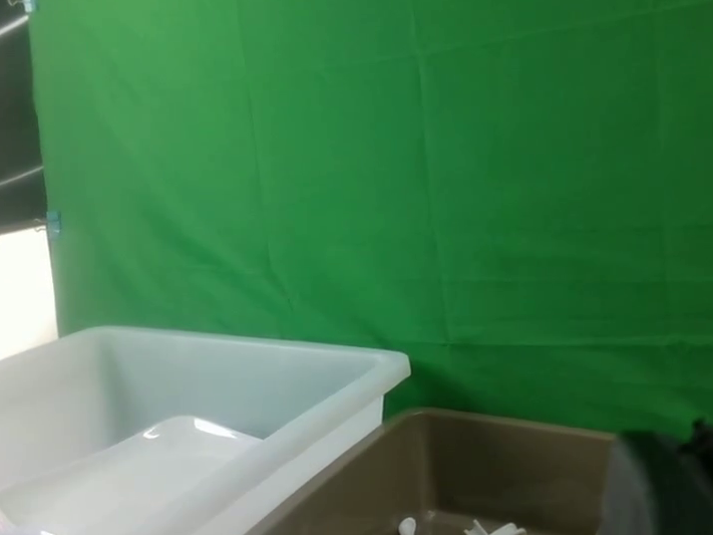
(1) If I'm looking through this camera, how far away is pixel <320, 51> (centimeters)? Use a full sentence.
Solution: The distance from the camera to pixel <320, 51> is 80.4 cm.
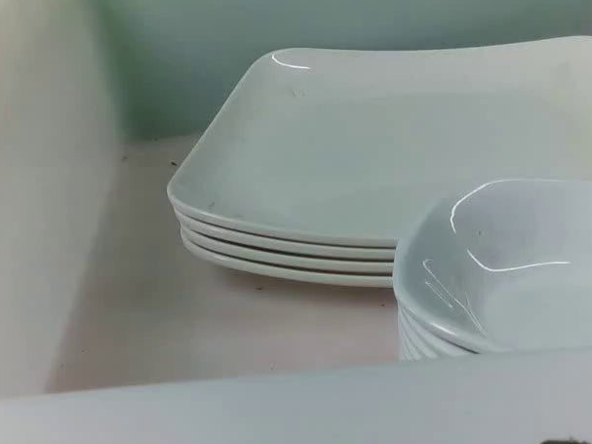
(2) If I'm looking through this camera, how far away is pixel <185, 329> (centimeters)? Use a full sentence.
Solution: The distance from the camera to pixel <185, 329> is 41.6 cm.
